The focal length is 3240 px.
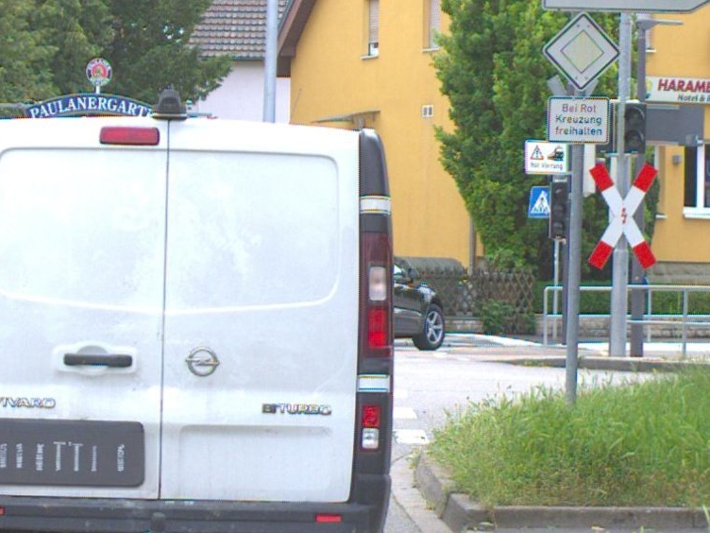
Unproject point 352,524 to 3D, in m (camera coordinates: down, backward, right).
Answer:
(0.97, -12.24, -0.01)

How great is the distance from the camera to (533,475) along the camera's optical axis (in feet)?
53.8

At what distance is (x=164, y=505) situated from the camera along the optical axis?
12.3m

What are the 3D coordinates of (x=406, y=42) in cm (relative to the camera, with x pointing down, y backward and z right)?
(-482, -7019, 111)

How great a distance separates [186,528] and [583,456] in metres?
4.51

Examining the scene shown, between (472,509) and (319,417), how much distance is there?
473cm

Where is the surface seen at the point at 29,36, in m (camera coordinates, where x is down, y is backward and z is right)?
(-4.93, -69.75, -7.01)

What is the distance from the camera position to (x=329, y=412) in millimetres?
12362

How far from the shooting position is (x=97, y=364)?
1232 centimetres

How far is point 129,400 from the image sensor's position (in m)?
12.3

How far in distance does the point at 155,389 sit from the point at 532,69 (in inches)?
2012

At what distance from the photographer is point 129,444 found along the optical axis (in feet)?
40.2

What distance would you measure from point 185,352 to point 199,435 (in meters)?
0.32

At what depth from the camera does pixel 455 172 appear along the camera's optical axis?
221ft

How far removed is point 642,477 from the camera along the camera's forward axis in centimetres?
1631

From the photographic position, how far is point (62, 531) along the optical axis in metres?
12.2

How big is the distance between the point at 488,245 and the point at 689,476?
49.8 meters
